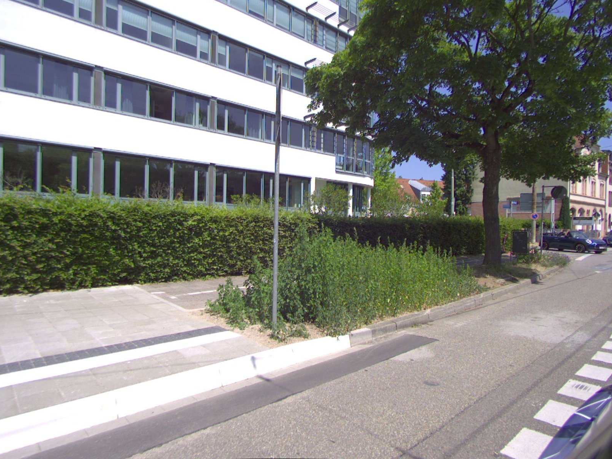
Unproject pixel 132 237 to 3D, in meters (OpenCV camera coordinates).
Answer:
(-3.73, 0.16, 7.92)

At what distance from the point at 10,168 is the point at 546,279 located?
23192 millimetres

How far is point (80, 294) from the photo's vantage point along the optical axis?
22.1ft

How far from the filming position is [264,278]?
6.40 meters

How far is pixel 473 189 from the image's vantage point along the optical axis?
58.9 m

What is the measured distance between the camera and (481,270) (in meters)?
11.6

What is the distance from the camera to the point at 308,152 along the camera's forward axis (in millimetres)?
22466

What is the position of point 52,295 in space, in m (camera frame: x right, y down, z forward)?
(-4.52, 1.14, 6.49)

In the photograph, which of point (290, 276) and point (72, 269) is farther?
point (72, 269)

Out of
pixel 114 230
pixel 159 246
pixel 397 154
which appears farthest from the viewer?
pixel 397 154

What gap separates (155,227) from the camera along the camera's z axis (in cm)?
818

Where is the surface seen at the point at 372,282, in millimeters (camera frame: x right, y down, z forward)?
(1122, 865, 6600)

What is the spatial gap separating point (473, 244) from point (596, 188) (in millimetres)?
50148

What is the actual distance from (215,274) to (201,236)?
1.04m

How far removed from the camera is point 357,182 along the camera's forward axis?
1021 inches

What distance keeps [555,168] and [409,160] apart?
8.62 meters

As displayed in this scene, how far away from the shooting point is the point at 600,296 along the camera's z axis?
8981 mm

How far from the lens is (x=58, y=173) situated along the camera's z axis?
17.8 metres

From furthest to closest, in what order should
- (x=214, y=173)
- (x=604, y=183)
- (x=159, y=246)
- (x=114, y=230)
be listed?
(x=604, y=183) > (x=214, y=173) > (x=159, y=246) > (x=114, y=230)

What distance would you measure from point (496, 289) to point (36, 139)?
50.0 feet

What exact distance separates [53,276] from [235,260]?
4028 mm

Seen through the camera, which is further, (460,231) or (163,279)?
(460,231)

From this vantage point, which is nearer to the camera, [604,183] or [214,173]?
[214,173]
